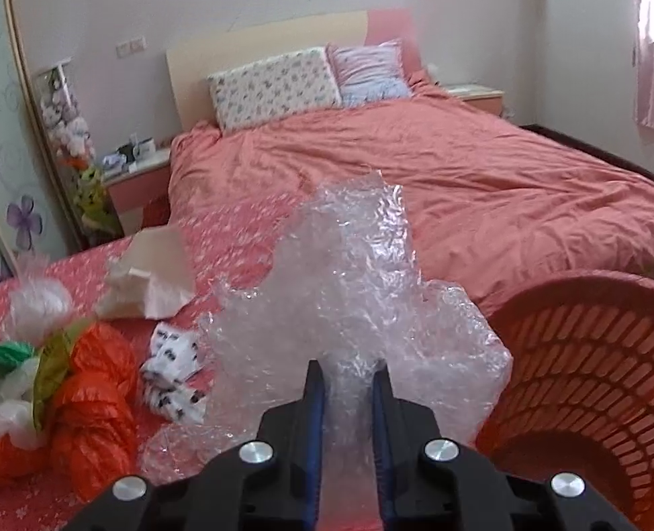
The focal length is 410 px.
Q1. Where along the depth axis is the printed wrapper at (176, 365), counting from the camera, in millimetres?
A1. Looks like 293 millimetres.

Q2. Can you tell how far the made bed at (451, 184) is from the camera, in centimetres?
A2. Around 114.8 centimetres.

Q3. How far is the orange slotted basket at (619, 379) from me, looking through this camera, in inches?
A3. It's roughly 13.8 inches from the lens.

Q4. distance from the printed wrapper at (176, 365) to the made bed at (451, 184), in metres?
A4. ~1.027 metres

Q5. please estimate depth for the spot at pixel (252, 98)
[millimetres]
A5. 2052 millimetres from the camera.

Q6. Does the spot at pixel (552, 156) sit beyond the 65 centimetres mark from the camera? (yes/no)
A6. yes

